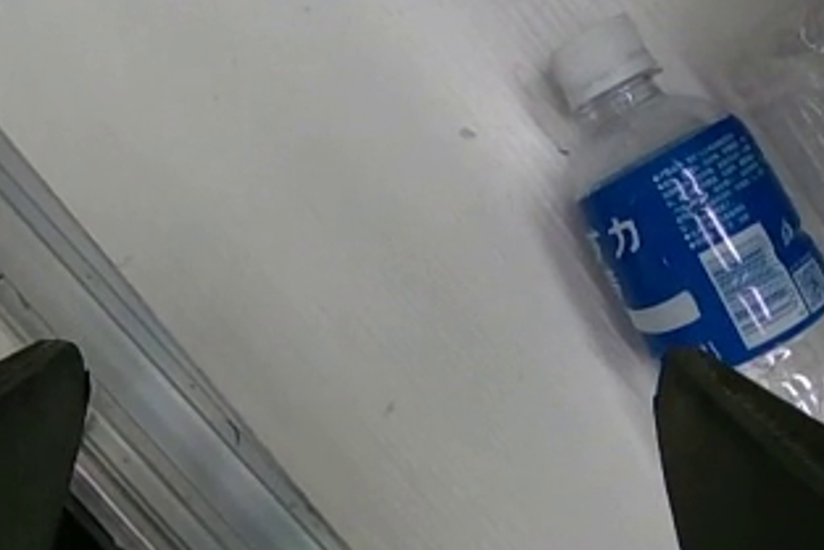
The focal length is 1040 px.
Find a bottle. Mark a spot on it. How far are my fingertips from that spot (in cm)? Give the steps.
Where the fingertips would meet: at (364, 368), depth ≈ 14.9 cm
Bottle: at (717, 269), depth ≈ 31.3 cm
Ahead = object depth − fingertip depth = 31.3 − 14.9 = 16.4 cm
Right of the fingertips ≈ 10.1 cm
Down from the fingertips ≈ -1.1 cm
Total distance = √(ahead² + right² + down²) = √(16.4² + 10.1² + (-1.1)²) = 19.3 cm
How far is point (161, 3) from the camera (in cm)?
38.2
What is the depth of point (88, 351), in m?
0.40
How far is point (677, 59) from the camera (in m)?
0.37
